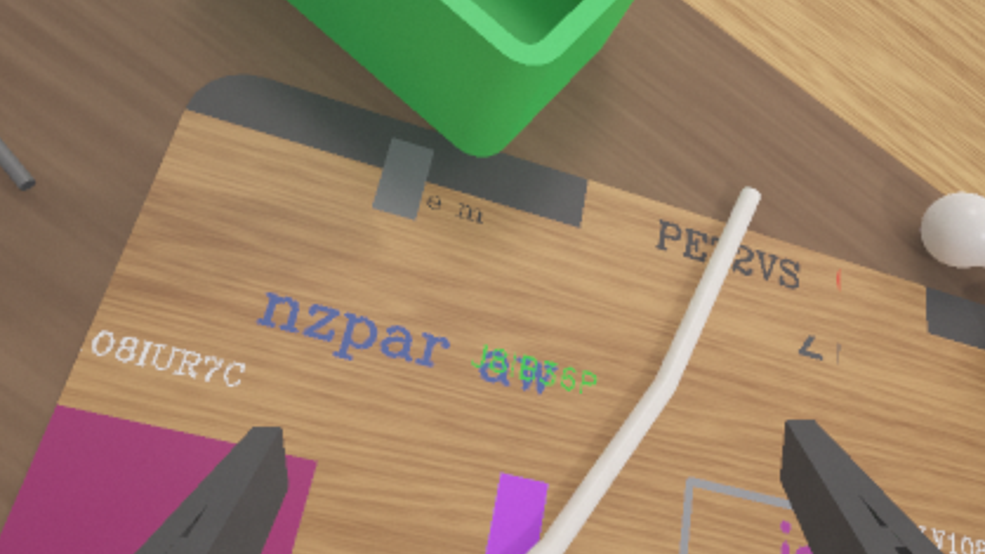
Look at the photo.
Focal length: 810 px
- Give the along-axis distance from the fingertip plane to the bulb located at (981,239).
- 13.2 centimeters
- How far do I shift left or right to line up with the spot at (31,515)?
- left by 10.5 centimeters
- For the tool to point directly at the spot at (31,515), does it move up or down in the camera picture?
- down
